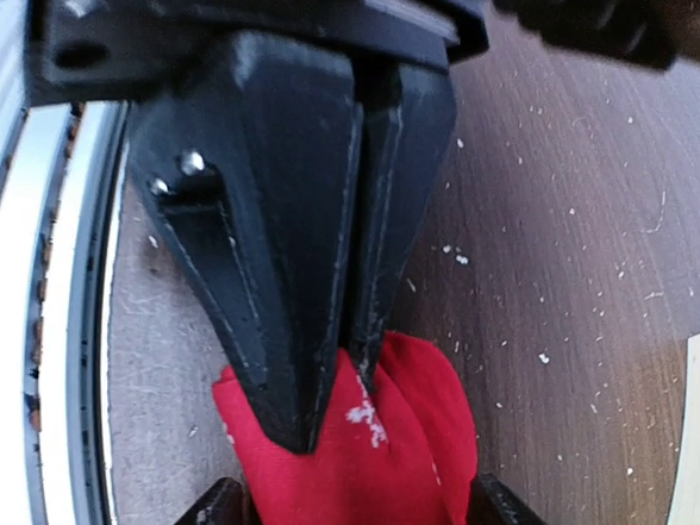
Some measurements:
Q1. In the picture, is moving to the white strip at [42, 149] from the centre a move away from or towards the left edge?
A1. towards

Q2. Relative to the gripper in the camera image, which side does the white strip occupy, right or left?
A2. left

